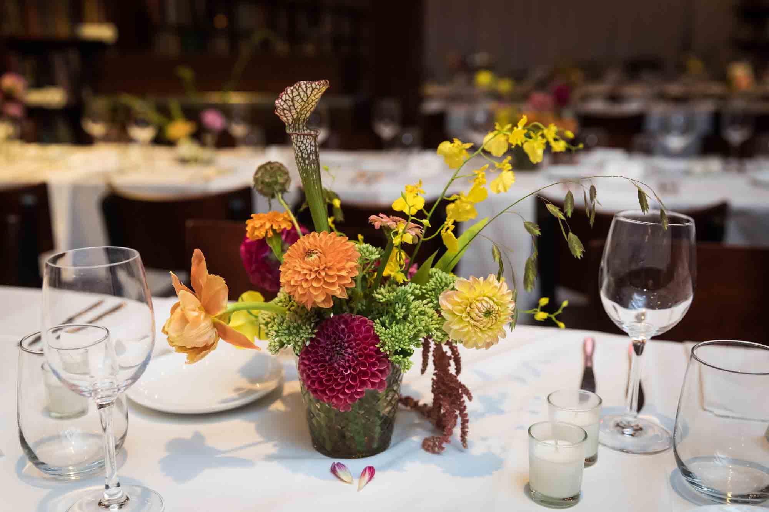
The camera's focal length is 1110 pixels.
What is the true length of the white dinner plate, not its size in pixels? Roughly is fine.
149 mm
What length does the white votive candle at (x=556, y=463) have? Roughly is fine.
65 mm
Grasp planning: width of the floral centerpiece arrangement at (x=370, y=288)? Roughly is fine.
384 mm
